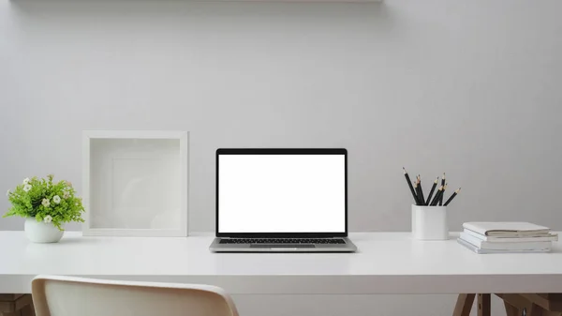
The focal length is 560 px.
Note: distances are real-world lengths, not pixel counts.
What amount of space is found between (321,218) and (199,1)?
1.41 metres

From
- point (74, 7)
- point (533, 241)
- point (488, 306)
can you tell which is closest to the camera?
point (533, 241)

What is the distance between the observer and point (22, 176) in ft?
8.73

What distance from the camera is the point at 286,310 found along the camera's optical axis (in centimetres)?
268

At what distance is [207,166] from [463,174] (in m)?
1.23

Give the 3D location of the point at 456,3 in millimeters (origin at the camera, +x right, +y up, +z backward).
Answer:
(842, 741, -2693)

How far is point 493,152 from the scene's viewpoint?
107 inches

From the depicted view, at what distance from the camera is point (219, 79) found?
2.66m

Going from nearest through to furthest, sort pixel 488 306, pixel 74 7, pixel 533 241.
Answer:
pixel 533 241 < pixel 488 306 < pixel 74 7

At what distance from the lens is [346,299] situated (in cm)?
269

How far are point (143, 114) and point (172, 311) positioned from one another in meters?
1.84

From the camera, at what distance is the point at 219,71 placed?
2.66 m

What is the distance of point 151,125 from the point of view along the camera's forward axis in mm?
2648

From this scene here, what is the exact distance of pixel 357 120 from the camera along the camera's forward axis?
8.79ft

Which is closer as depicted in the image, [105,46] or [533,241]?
[533,241]

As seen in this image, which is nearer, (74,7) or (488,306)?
(488,306)

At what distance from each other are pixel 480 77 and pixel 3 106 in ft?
7.45

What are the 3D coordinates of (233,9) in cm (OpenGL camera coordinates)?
(-22, 70, -265)

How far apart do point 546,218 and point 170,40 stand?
78.7 inches

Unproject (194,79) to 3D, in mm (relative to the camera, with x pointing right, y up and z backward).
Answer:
(-409, 372, -2654)

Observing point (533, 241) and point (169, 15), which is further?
point (169, 15)

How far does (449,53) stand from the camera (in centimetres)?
269

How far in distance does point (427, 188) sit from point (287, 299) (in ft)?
2.83
